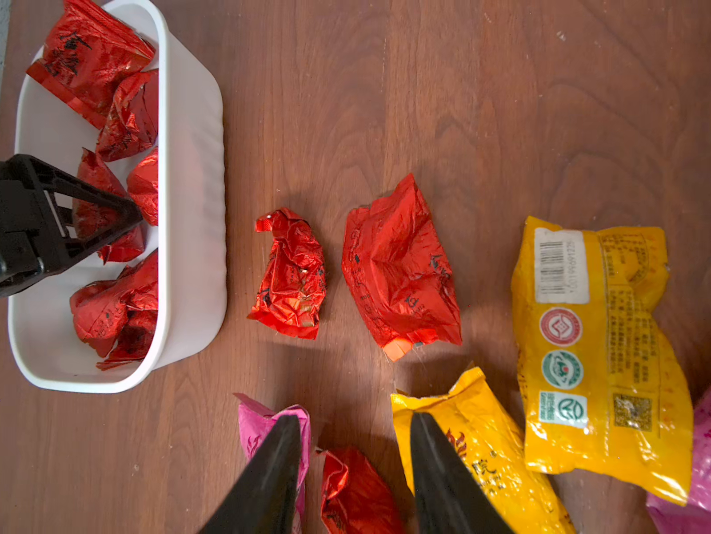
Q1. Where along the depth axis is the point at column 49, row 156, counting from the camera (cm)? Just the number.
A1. 24.7

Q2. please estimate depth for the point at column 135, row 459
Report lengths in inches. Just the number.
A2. 10.2

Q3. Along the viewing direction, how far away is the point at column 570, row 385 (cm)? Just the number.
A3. 12.4

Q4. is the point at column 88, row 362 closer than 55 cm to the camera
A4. Yes.

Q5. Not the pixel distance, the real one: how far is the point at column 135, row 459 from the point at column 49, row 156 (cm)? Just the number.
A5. 24.5

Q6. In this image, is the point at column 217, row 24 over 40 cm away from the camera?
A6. No.

